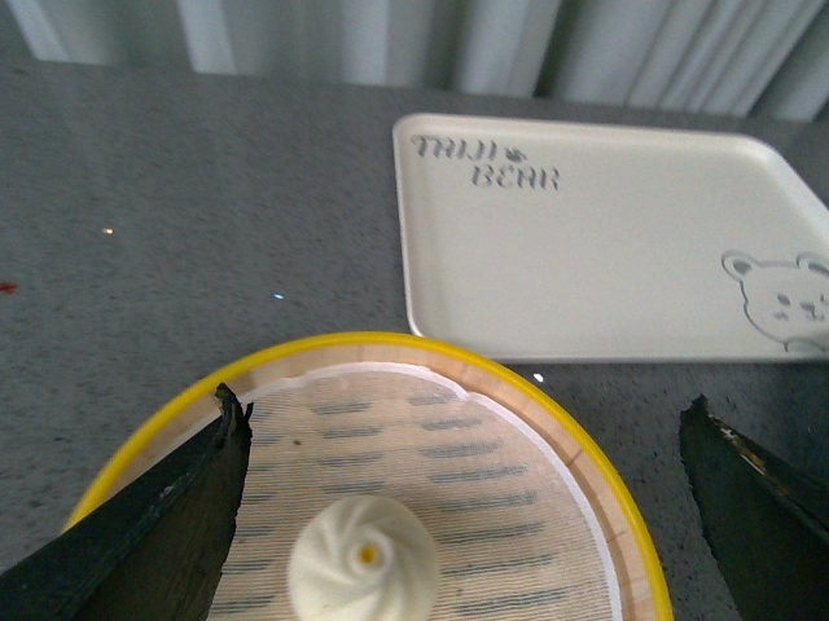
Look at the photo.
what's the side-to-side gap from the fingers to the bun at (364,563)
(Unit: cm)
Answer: 2.7 centimetres left
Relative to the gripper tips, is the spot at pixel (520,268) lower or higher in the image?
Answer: higher
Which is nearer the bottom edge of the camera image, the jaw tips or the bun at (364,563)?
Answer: the bun at (364,563)
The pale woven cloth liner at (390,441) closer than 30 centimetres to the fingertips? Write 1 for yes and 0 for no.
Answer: 1
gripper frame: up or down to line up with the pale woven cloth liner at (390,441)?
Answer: down
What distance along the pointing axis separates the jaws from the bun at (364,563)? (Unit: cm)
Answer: 4.2 centimetres
